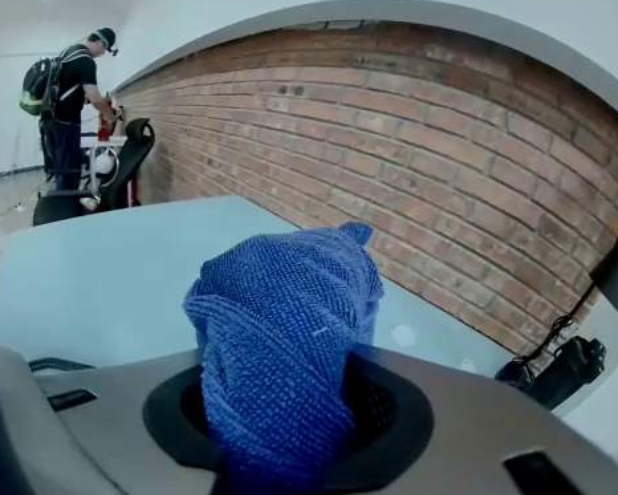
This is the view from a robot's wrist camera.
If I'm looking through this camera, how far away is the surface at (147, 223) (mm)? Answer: 434 mm.
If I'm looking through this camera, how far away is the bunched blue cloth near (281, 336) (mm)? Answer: 75 mm.
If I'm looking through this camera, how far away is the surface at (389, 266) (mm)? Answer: 553 mm.
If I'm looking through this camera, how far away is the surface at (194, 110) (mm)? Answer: 874 mm.
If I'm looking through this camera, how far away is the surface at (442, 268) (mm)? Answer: 477 mm.
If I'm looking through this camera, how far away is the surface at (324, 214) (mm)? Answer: 623 mm.
